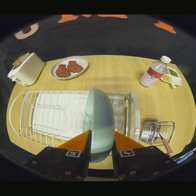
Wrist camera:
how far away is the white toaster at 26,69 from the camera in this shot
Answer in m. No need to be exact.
Depth: 0.32 m.
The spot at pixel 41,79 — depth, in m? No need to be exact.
Looks like 0.41 m.
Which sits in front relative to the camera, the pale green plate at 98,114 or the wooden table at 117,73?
Going with the pale green plate.
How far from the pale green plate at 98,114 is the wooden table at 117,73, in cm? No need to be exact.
33 cm
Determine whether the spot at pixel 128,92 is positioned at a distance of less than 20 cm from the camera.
no
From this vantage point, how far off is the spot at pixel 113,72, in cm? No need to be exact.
I'd say 39 cm.
